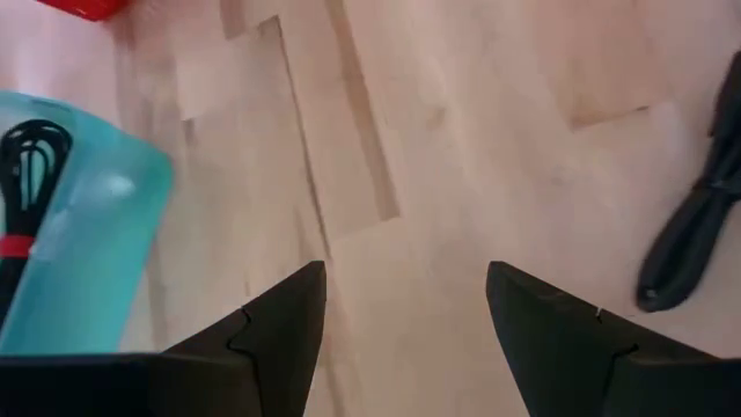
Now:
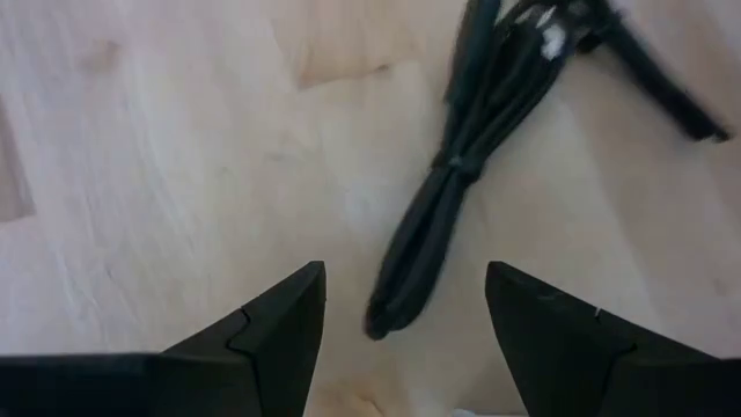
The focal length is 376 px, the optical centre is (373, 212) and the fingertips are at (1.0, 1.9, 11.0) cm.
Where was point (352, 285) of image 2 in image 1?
[616, 272]
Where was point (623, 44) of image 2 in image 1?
out of view
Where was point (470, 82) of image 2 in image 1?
[738, 118]
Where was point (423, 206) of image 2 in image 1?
[686, 219]
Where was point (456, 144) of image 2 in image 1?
[719, 171]
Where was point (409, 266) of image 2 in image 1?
[673, 264]
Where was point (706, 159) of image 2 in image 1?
out of view
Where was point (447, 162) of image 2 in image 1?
[710, 185]
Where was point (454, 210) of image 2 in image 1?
[718, 224]
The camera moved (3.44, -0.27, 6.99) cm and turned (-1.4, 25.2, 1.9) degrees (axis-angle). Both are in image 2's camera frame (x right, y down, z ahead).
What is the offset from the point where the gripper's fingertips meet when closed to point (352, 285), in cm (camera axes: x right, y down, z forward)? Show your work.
Match in image 1: (616, 272)
Lens distortion: small
With the camera's turn undone = (616, 272) rotated by (1.4, -25.2, -1.9) degrees = (425, 250)
Parallax in x = 425 - 352 = 73 px
Pixels from centre = 425 - 373 = 52 px
Depth = (focal length * move right - pixels from centre * move ahead) / parallax = (376 * 3.44 - 52 * 6.99) / 73 = (1293.44 - 363.48) / 73 = 929.96 / 73 = 12.7 cm
Right of the camera = (x - centre x) * depth / focal length = (352 - 373) * 12.7 / 376 = -0.7 cm
Down from the camera = (y - centre y) * depth / focal length = (285 - 212) * 12.7 / 376 = 2.5 cm
Offset = (right, down, depth) - fingertips = (-0.7, 2.5, 12.7) - (1.0, 1.9, 11.0) = (-1.7, 0.6, 1.7) cm
Would the fingertips close on that exact spot? maybe
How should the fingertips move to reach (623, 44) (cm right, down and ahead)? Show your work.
Match in image 1: out of view, so can't triangulate
Estimated depth ≈ 13.9 cm
Right of the camera ≈ 9.4 cm
Down from the camera ≈ -6.3 cm
Offset = (right, down, depth) - fingertips = (9.4, -6.3, 13.9) - (1.0, 1.9, 11.0) = (8.4, -8.2, 2.9) cm
Would the fingertips close on that exact spot? no
